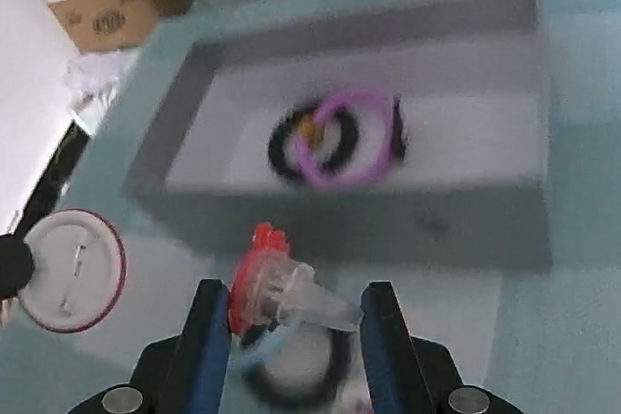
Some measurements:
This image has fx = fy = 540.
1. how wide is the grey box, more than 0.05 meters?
Yes
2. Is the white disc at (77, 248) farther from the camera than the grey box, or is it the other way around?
The grey box
